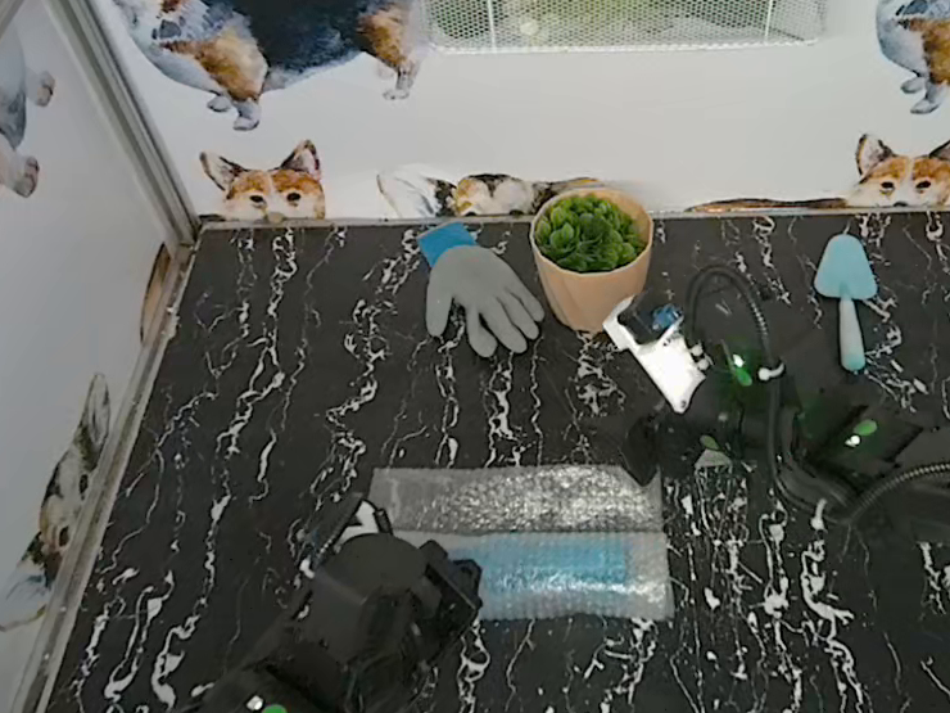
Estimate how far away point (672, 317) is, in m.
0.715
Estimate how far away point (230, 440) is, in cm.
103.4
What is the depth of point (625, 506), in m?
0.961
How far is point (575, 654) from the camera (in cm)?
88.6
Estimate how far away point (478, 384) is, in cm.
108.3
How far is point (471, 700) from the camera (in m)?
0.859
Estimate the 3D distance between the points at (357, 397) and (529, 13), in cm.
45.9
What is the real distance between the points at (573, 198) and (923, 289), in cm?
43.9
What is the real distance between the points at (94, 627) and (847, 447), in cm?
72.5
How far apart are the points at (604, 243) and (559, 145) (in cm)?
21.3
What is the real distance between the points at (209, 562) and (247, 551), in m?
0.036
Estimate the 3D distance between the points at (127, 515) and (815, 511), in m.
0.711
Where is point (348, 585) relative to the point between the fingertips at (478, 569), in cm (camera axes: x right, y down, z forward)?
-5.1, -5.4, -22.6
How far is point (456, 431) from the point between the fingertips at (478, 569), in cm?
24.6
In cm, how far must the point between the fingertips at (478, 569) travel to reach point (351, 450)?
27.0
